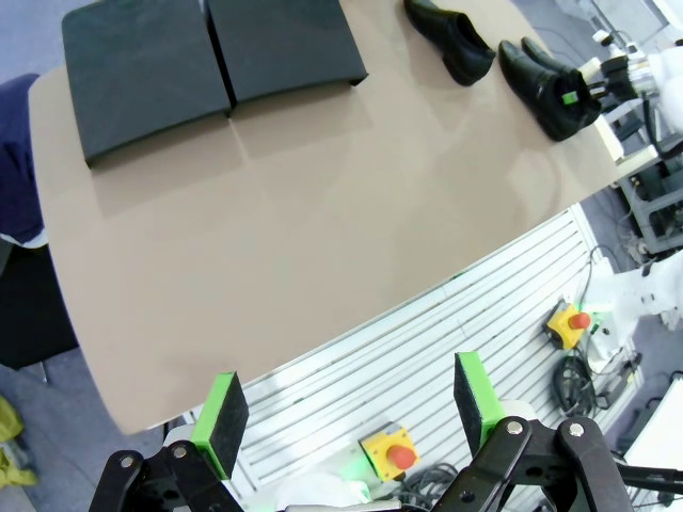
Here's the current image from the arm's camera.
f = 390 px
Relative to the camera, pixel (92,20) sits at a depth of 39.1 cm.
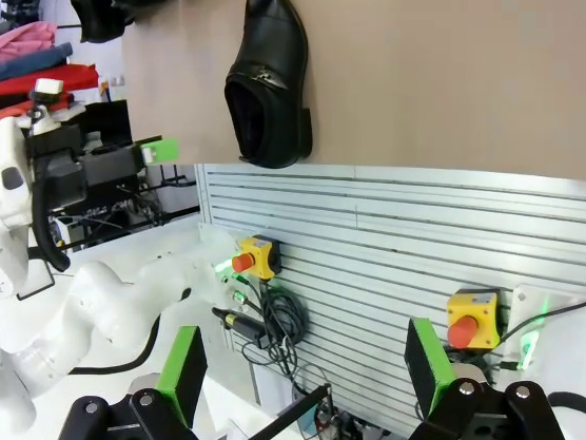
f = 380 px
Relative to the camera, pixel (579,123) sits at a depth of 28.8 cm.
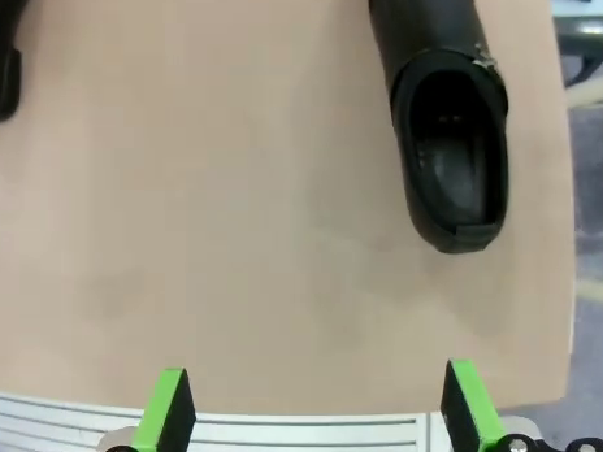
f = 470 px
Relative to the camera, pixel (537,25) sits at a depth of 34.4 cm.
